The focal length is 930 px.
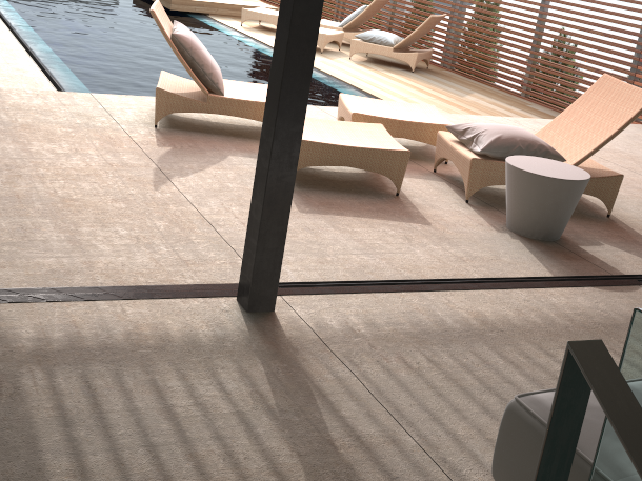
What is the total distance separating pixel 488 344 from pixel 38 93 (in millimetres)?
4427

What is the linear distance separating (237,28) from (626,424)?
45.3 feet

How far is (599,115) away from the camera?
6257mm

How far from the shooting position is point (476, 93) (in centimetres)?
1210

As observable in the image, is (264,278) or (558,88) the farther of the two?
(558,88)

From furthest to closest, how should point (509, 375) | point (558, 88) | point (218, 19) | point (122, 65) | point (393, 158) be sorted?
point (218, 19) > point (558, 88) > point (122, 65) > point (393, 158) > point (509, 375)

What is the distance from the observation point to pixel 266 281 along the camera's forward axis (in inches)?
149

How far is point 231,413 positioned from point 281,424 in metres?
0.17

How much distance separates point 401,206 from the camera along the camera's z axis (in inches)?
222

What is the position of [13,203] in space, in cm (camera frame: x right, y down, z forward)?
(-155, -18, 457)

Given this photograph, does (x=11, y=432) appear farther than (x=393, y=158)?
No

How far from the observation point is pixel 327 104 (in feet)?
32.4

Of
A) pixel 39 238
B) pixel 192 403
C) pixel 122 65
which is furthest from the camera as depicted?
pixel 122 65

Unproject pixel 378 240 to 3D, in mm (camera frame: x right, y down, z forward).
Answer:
(299, -4, 4971)

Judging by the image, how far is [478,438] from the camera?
3.19 metres

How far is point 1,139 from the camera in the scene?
220 inches

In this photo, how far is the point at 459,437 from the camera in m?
3.17

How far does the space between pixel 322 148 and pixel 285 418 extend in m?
2.80

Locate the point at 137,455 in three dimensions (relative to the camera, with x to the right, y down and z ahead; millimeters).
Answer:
(-535, 622, 2734)

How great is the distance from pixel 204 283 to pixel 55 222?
0.91 meters

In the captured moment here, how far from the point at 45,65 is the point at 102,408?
734 centimetres

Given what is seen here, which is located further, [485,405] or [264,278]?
[264,278]

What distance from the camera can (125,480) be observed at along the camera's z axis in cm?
261
